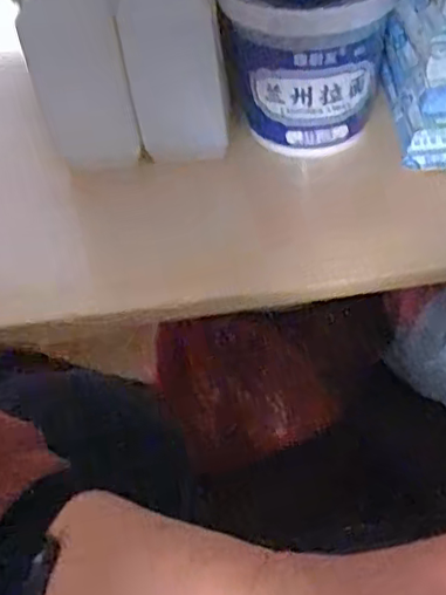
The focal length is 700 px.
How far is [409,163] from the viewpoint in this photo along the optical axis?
45.6 centimetres

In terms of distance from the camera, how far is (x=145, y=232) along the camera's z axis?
0.54m

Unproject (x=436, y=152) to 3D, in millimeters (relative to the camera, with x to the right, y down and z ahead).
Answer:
(138, -94, 442)

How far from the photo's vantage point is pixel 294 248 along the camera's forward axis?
0.54m

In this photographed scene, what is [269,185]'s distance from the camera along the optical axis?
20.05 inches

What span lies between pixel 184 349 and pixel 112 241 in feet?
0.35

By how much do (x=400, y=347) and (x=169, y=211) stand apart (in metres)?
0.28

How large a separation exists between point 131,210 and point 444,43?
0.832ft

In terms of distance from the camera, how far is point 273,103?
45.8 cm

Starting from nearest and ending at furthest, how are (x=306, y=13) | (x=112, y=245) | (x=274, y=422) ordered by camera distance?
(x=306, y=13) → (x=112, y=245) → (x=274, y=422)

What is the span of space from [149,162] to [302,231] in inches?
4.92

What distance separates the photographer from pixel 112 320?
414 millimetres

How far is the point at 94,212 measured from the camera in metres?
0.53

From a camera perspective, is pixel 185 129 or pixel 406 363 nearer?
pixel 185 129

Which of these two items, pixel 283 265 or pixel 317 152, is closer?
pixel 317 152

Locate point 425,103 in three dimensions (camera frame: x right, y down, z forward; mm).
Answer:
(124, -119, 417)

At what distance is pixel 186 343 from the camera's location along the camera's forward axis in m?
0.58

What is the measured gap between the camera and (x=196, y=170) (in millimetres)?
507

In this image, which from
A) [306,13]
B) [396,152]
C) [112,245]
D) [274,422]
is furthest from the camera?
[274,422]

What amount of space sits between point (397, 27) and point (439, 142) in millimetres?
77

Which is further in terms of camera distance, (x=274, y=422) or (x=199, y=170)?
(x=274, y=422)

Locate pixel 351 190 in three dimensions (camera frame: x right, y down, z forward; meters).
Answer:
(0.094, -0.078, 0.504)

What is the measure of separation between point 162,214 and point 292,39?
0.561 ft
